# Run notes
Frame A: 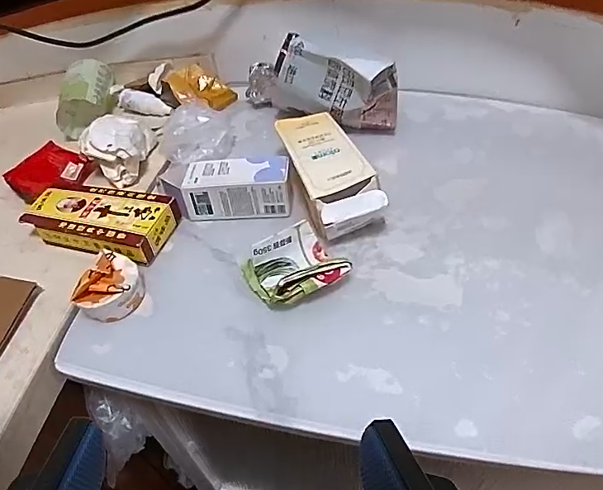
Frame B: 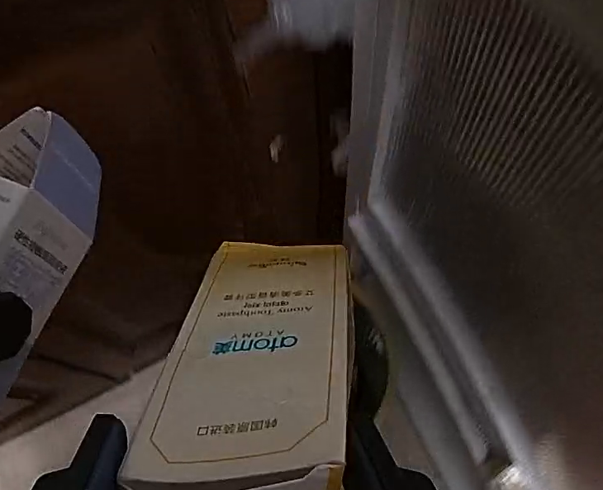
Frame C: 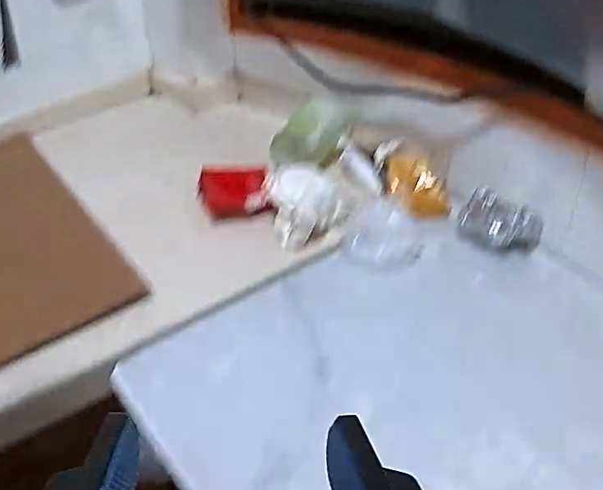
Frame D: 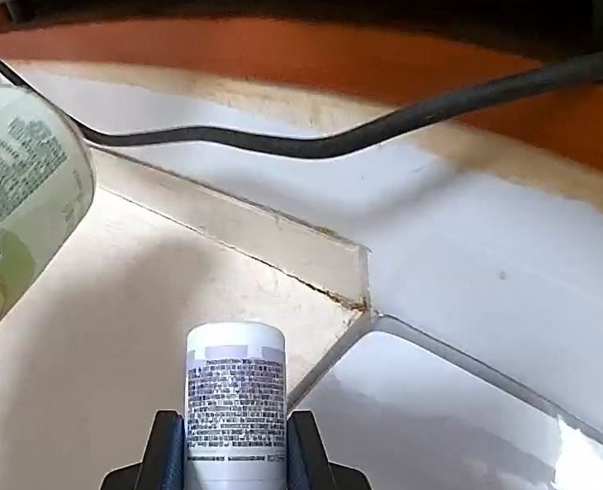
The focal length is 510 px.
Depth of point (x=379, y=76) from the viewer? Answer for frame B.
0.288 meters.

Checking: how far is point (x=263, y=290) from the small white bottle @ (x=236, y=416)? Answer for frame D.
0.180 meters.

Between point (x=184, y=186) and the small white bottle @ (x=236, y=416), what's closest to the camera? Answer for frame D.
The small white bottle @ (x=236, y=416).

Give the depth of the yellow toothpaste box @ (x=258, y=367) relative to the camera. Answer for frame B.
0.115 meters.

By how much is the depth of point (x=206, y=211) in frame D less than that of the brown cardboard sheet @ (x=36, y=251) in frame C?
0.212 meters.

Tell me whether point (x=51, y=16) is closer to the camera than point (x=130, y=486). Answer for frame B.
No.

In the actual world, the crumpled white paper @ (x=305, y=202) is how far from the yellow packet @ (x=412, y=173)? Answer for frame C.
0.150 meters.

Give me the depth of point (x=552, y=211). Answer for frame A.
0.425 meters.

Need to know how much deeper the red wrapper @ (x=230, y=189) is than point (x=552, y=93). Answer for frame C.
0.106 meters.

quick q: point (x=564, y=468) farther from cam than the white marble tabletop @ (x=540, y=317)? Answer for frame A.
No.

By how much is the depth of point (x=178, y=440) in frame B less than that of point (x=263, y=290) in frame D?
0.186 meters.

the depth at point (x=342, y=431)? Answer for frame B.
0.098 meters.

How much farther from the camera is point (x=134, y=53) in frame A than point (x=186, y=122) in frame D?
0.372 meters.

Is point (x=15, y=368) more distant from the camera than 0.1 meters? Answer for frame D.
Yes.

